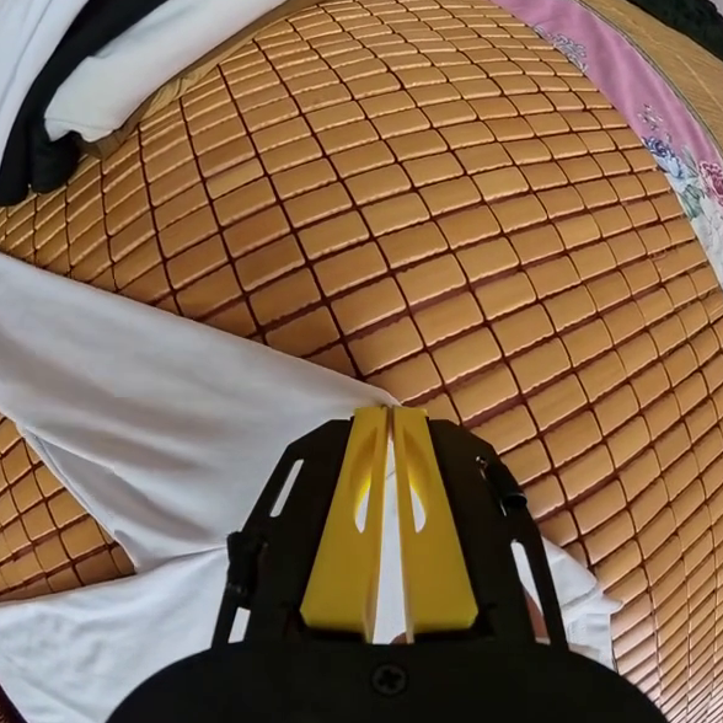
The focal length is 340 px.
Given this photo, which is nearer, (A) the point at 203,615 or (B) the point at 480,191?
(A) the point at 203,615

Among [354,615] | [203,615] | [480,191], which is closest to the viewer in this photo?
[354,615]

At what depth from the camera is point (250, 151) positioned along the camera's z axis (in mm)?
215

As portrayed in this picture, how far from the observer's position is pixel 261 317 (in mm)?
194

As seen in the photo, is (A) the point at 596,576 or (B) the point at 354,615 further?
(A) the point at 596,576

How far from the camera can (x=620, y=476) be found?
0.17 metres

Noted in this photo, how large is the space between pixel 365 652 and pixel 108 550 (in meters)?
0.23

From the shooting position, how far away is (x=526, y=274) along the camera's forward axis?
19.9 cm

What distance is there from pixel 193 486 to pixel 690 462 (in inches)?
13.57

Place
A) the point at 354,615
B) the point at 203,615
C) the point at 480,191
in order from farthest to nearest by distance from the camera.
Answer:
the point at 480,191 → the point at 203,615 → the point at 354,615

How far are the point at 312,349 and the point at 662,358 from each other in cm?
24.2

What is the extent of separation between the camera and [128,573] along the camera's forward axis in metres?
0.17

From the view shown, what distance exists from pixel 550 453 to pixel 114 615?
30.8 centimetres

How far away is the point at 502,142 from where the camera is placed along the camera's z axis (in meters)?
0.22

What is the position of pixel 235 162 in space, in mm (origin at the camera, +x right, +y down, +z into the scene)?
(-88, -139, 214)

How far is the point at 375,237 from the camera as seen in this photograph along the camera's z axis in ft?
0.66

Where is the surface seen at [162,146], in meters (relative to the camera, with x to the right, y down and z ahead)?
(-0.155, -0.170, 0.219)

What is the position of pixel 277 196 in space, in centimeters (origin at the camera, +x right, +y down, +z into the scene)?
(-5.5, -10.7, 20.8)

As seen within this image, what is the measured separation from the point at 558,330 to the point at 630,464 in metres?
0.10

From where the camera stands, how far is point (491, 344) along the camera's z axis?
19.1 centimetres

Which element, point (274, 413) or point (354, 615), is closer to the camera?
point (354, 615)

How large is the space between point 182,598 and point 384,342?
0.20m

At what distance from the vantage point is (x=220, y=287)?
7.77 inches
